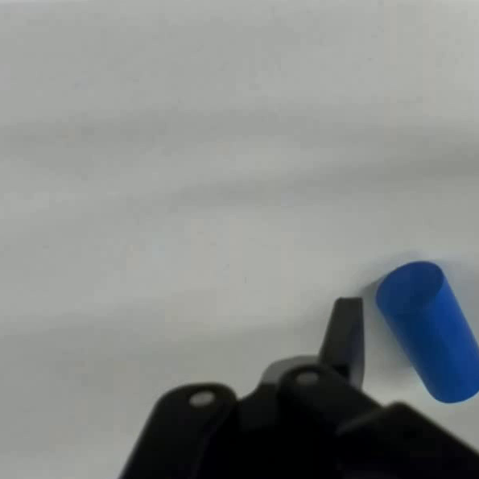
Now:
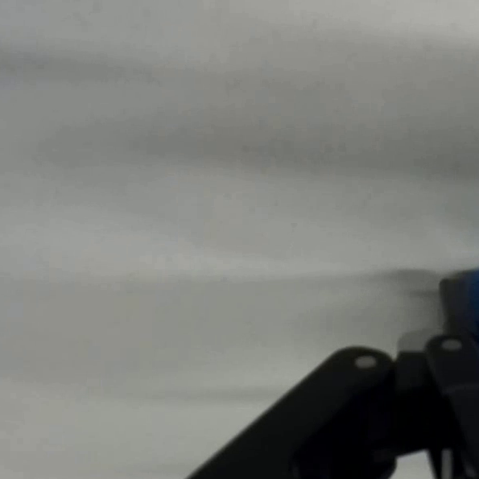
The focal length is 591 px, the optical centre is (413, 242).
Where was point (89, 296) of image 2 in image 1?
[114, 357]
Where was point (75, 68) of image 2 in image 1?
[86, 199]
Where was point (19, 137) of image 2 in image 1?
[54, 251]
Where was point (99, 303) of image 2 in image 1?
[122, 361]
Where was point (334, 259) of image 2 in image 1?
[285, 296]
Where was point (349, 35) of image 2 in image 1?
[258, 145]
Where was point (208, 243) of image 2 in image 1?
[193, 301]
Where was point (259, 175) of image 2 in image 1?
[219, 246]
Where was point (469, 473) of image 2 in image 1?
on the gripper
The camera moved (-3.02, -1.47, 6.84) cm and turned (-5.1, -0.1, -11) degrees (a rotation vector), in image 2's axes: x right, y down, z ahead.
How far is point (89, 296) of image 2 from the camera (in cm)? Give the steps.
Match in image 1: (114, 357)
Lens distortion: small
With the camera's turn undone = (114, 357) rotated by (5.1, 0.1, 11) degrees = (107, 245)
Disparity in y = 245 - 296 = -51 px
Pixels from centre = 245 - 242 = 3 px
Depth = (focal length * move down - pixels from centre * move ahead) / disparity = (591 * (-1.47) - 3 * 6.84) / (-51) = (-868.77 - 20.52) / (-51) = -889.29 / (-51) = 17.4 cm
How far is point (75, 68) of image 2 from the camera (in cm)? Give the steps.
Match in image 1: (86, 199)
Lens distortion: small
With the camera's turn undone = (86, 199) rotated by (5.1, 0.1, 11) degrees = (102, 83)
Disparity in x = 102 - 75 = 27 px
Pixels from centre = 102 - 413 = -311 px
Depth = (focal length * move right - pixels from centre * move ahead) / disparity = (591 * (-3.02) - (-311) * 6.84) / 27 = (-1784.82 - (-2127.24)) / 27 = 342.42 / 27 = 12.7 cm
